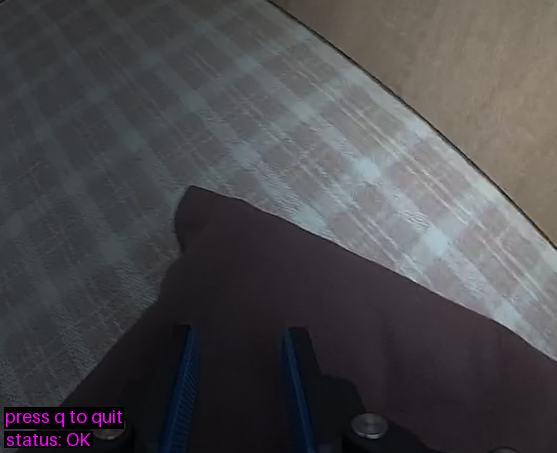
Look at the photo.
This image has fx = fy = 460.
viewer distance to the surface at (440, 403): 6.4 inches
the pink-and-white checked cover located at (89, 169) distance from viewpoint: 8.8 inches
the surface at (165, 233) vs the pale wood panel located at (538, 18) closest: the pale wood panel located at (538, 18)
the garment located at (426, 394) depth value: 6.4 inches
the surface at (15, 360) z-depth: 7.2 inches
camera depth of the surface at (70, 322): 7.5 inches
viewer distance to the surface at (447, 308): 7.0 inches
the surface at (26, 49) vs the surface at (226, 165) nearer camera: the surface at (226, 165)
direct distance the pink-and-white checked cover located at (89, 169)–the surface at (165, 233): 2.3 inches
